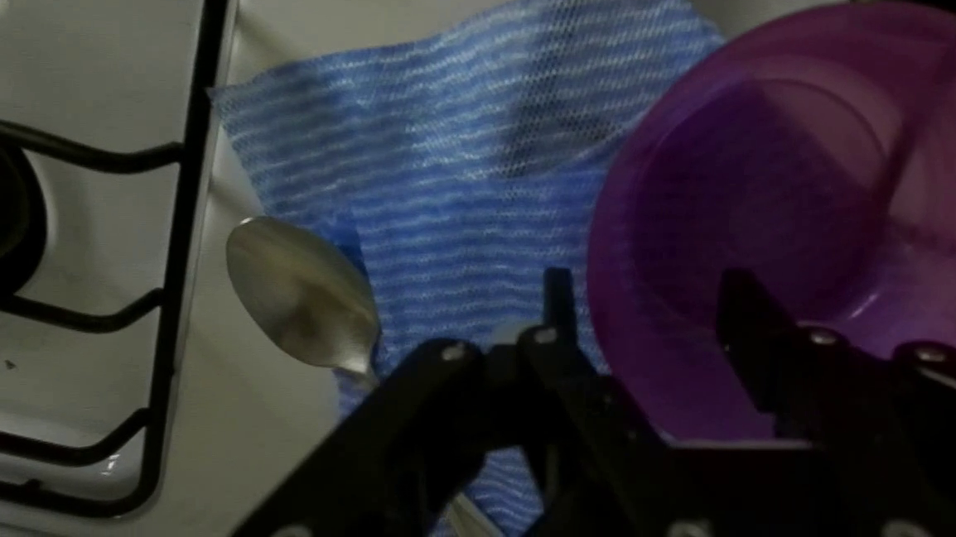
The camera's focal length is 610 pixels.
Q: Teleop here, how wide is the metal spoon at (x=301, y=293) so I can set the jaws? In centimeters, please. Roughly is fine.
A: Around 4 centimeters across.
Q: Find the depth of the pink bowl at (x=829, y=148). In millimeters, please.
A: 170 millimeters or so.
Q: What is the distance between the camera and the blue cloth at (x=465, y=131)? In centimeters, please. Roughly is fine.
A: It's roughly 20 centimeters from the lens.
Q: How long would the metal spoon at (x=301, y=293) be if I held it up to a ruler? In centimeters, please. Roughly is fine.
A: Approximately 7 centimeters.
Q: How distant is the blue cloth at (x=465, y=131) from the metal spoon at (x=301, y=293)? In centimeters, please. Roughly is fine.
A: That's roughly 8 centimeters.
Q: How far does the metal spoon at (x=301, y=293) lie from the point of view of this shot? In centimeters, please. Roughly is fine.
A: Around 21 centimeters.
